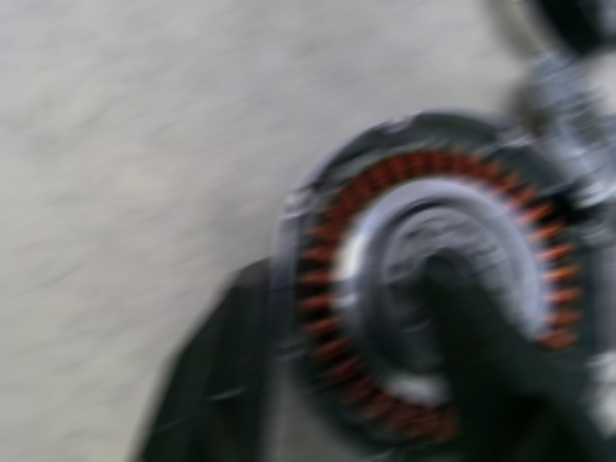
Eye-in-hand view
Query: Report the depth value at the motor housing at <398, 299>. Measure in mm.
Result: 103 mm
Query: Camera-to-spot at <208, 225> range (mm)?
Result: 118 mm
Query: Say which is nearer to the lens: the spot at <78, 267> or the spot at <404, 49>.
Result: The spot at <78, 267>
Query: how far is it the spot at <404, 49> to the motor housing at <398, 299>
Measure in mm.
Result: 100 mm
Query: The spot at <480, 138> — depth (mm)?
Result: 123 mm
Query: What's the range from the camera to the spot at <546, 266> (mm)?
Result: 110 mm
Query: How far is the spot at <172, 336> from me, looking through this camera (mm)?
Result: 110 mm
